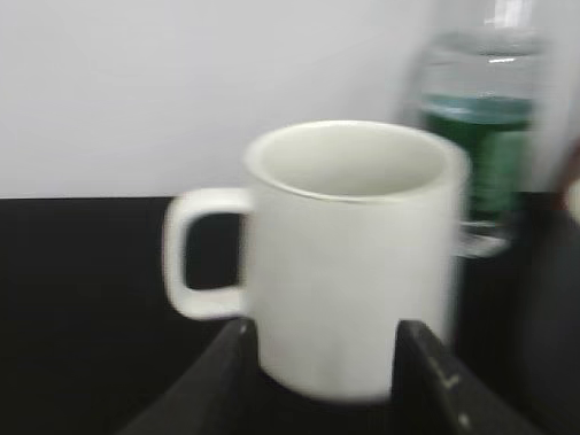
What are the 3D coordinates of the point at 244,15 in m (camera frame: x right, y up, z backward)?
(-0.033, 0.144, -0.405)

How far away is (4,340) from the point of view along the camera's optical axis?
1.053 feet

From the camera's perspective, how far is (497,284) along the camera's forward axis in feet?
1.185

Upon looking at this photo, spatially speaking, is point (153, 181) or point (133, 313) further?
point (153, 181)

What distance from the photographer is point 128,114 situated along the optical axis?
43.4cm

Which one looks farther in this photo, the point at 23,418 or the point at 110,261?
the point at 110,261

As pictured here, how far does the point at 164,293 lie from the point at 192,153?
0.136 metres

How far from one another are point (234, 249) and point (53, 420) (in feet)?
0.569

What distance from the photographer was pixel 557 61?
1.354 ft

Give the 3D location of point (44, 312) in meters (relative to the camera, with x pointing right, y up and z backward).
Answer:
(-0.145, -0.056, -0.344)

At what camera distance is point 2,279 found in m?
0.377

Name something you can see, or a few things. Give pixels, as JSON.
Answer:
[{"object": "white cup", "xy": [352, 251]}]

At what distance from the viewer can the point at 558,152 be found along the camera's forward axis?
1.462ft

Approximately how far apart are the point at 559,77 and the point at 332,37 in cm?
17.3

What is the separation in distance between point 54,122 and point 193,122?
0.341 feet

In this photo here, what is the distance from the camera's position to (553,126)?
1.426 feet

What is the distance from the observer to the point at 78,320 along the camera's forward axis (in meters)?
0.335
